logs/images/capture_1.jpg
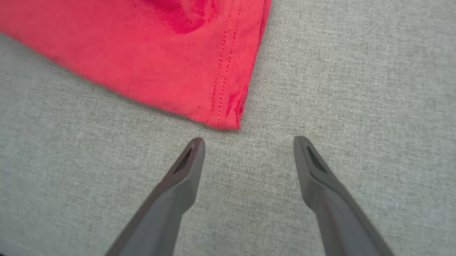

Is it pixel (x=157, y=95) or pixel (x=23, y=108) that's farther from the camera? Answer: When pixel (x=157, y=95) and pixel (x=23, y=108) are compared by camera distance, the farther is pixel (x=23, y=108).
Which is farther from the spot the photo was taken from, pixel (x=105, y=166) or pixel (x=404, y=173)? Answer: When pixel (x=105, y=166) and pixel (x=404, y=173) are compared by camera distance, the farther is pixel (x=105, y=166).
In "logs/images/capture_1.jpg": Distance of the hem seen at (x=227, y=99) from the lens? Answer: Along the camera's viewing axis, the hem seen at (x=227, y=99) is 11.8 cm out.
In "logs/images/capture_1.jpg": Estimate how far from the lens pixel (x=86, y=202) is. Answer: The distance between the lens and pixel (x=86, y=202) is 12.6 cm.
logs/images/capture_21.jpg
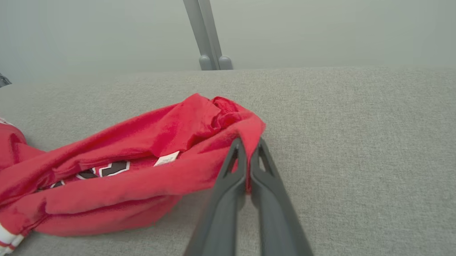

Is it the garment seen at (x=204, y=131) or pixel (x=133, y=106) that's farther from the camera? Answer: Given the garment seen at (x=204, y=131) and pixel (x=133, y=106), the farther one from the lens is pixel (x=133, y=106).
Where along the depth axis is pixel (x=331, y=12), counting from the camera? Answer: In this image, the depth of pixel (x=331, y=12) is roughly 54.6 cm.
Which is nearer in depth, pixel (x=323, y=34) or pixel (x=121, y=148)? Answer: In this photo, of pixel (x=323, y=34) and pixel (x=121, y=148), the one closer to the camera is pixel (x=121, y=148).
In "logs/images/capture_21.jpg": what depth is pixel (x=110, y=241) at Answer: Pixel (x=110, y=241) lies at roughly 20.8 cm from the camera.
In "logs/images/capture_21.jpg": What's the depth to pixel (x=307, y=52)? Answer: Measured from the camera, pixel (x=307, y=52) is 63.4 cm away.
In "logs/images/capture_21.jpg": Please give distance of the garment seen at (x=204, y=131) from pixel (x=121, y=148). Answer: The distance from the garment seen at (x=204, y=131) to pixel (x=121, y=148) is 10.1 cm.
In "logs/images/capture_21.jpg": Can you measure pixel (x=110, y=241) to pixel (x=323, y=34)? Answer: The actual distance between pixel (x=110, y=241) and pixel (x=323, y=34) is close to 64.0 cm.
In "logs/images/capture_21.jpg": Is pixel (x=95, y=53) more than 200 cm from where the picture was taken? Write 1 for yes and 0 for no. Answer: 0
